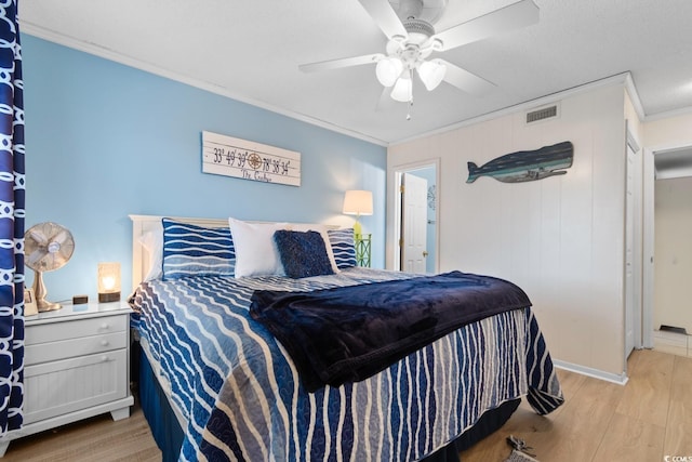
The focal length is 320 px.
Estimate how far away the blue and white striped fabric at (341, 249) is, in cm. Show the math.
Endpoints: (340, 229), (345, 269)
True span ≈ 37.6 cm
Span in the image = √((345 − 340)² + (269 − 229)²) = 40 px
Depth = focal length × true span ÷ span in the image = 320 × 37.6 ÷ 40 = 300.8 cm
